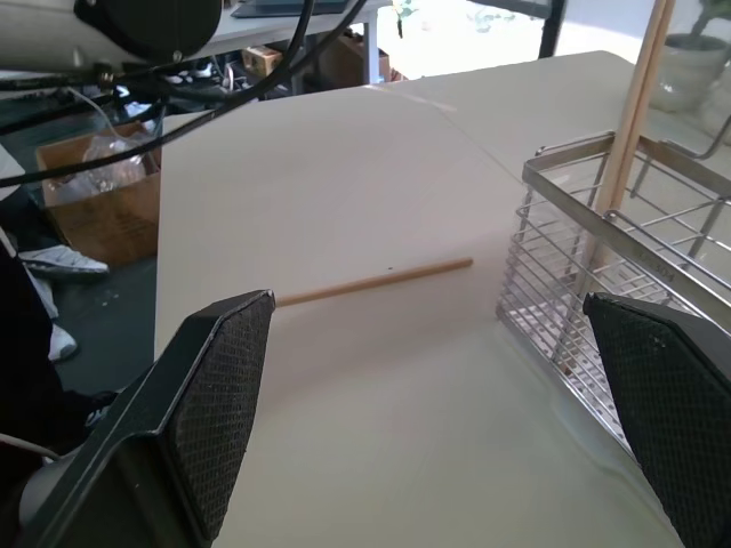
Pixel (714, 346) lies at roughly 69 millimetres from the camera.
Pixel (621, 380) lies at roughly 87 millimetres from the camera.
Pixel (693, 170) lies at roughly 230 millimetres from the camera.
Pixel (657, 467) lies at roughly 75 millimetres from the camera.
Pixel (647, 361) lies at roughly 79 millimetres from the camera.
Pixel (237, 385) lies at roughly 79 millimetres from the camera.
